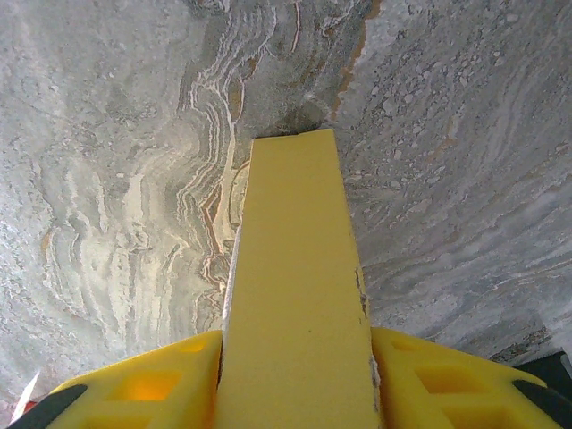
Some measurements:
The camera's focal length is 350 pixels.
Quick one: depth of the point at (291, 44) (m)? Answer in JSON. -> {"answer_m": 0.111}
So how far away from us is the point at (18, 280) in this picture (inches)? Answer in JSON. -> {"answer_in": 7.0}
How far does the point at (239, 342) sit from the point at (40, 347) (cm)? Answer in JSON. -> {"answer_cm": 22.9}
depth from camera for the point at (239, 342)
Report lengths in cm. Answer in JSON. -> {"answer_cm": 6.6}
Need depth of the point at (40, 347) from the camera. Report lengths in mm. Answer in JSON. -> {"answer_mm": 225}
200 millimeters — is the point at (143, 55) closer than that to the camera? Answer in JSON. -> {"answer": true}
